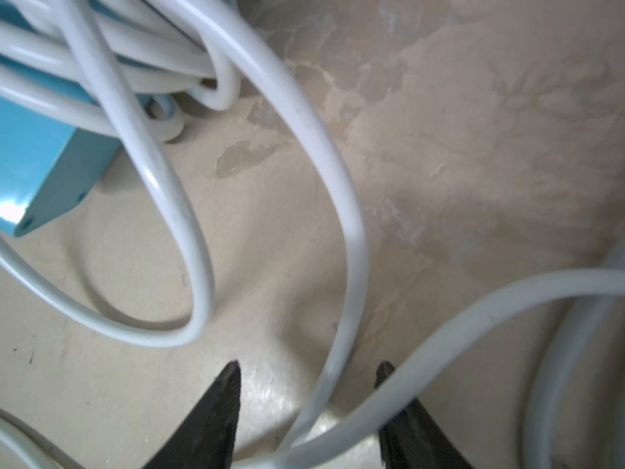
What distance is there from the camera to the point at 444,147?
0.335 ft

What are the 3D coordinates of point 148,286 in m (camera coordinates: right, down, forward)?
(-0.085, 0.025, 0.136)

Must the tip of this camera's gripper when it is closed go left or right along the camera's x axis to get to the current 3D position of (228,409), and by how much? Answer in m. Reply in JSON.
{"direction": "left", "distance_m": 0.025}

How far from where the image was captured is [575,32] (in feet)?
0.302

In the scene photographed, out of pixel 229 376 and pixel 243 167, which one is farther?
pixel 243 167

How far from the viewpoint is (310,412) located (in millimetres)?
112

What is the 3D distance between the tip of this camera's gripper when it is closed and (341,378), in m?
0.020

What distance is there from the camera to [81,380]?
0.147 metres

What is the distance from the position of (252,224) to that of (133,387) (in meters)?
0.104

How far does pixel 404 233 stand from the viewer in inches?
4.13

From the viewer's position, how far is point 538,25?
9.5 cm

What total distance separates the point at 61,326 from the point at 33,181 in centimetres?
10.1

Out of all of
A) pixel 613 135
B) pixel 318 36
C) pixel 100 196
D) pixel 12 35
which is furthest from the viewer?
pixel 100 196

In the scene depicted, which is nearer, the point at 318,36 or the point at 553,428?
the point at 553,428

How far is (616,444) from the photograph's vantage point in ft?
0.276

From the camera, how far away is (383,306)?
0.106m

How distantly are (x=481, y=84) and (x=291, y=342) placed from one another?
122mm

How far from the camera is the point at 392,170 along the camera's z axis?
0.107 meters

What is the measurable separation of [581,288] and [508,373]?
0.035 metres

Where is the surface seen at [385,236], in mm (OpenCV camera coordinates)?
(29, 1, 107)

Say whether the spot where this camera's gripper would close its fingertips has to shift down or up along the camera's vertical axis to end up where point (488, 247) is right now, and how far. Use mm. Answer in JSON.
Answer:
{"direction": "up", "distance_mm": 45}

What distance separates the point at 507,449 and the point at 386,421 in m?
0.049

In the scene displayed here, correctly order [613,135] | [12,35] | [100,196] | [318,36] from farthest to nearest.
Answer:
[100,196], [318,36], [613,135], [12,35]

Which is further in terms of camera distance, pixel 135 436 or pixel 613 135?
pixel 135 436

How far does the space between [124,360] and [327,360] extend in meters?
0.111

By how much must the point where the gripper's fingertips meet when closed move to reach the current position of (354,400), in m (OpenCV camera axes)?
(0.018, 0.013, 0.013)

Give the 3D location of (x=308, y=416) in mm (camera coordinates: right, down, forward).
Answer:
(-2, 72, 112)
